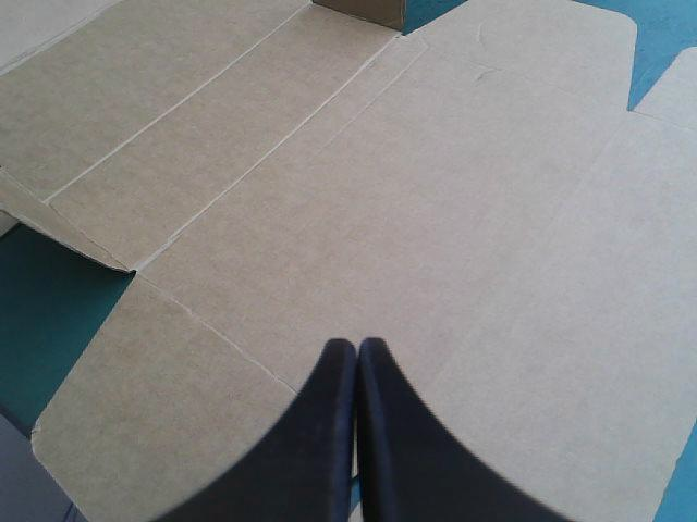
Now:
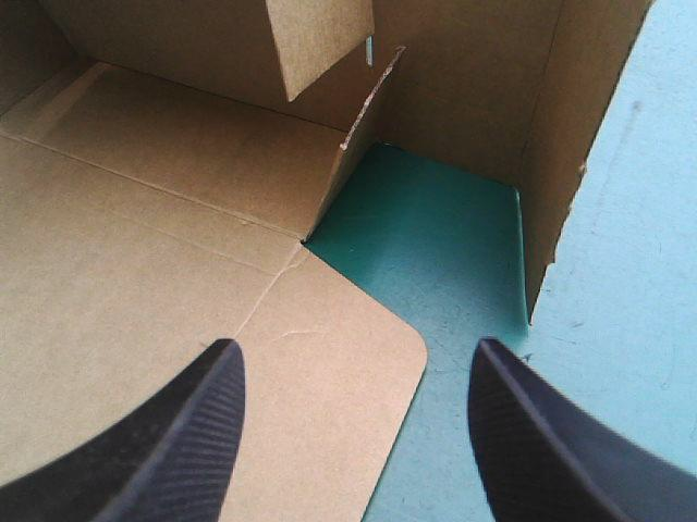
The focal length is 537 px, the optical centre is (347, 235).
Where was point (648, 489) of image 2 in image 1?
on the gripper
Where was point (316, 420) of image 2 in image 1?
hidden
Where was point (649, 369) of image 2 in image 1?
out of view
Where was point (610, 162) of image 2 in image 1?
out of view
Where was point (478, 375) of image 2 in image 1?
on the gripper
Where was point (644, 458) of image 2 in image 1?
on the gripper
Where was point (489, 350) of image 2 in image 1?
on the gripper
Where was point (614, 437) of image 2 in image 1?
on the gripper
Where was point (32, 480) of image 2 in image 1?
on the gripper
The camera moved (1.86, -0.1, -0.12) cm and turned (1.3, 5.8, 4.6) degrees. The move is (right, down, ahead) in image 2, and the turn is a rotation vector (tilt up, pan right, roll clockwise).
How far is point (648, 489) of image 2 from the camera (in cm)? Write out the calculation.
Match in image 1: it moves with the camera, so can't triangulate
Estimated depth ≈ 6.6 cm
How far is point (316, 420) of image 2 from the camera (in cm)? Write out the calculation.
Match in image 1: hidden, so can't triangulate
Estimated depth ≈ 26.0 cm
